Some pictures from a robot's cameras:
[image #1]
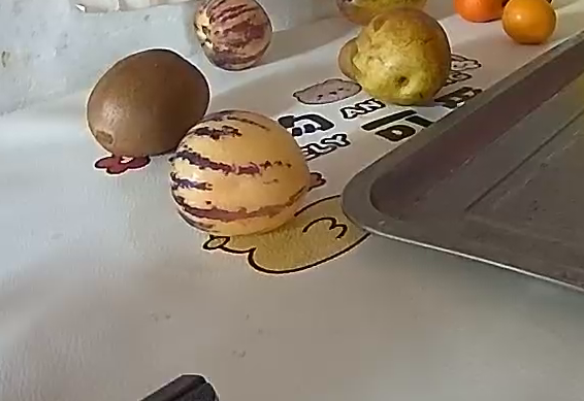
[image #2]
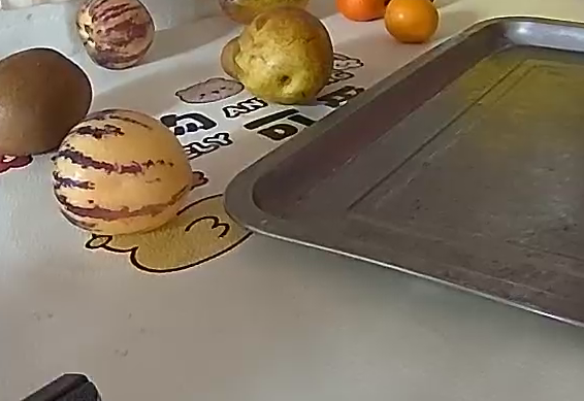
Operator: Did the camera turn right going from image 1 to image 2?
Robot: yes
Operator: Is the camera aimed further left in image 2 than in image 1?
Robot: no
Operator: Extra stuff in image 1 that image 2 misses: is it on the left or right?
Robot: left
